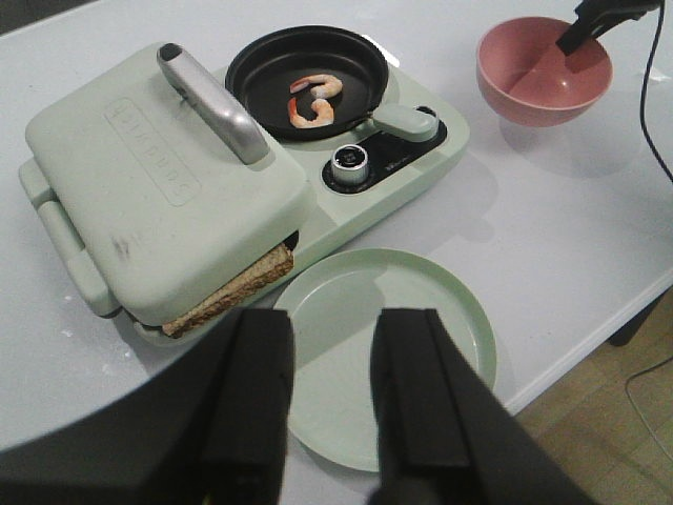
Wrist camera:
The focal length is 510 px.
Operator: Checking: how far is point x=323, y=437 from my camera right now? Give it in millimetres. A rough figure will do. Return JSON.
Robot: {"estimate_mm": 383}
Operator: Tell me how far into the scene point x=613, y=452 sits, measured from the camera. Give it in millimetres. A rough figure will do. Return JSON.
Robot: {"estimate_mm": 1117}
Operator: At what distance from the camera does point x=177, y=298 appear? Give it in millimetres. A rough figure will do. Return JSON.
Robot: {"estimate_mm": 363}
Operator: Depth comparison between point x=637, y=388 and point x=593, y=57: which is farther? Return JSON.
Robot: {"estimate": "point x=637, y=388"}
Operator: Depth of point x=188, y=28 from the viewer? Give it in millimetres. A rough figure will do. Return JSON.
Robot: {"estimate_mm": 721}
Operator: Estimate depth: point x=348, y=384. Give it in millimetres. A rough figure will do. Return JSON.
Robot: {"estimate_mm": 409}
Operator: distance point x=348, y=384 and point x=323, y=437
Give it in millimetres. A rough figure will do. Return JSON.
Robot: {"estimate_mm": 45}
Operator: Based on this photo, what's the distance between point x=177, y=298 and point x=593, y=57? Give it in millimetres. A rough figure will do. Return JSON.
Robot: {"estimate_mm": 460}
